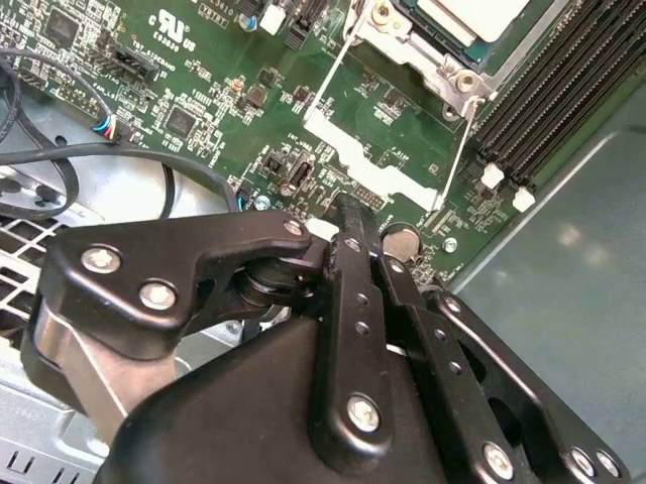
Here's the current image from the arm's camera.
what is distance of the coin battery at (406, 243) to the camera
21.0 cm
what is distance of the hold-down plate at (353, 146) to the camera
19.2 cm
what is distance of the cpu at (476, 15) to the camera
16.0 cm
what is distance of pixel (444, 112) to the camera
18.5 cm
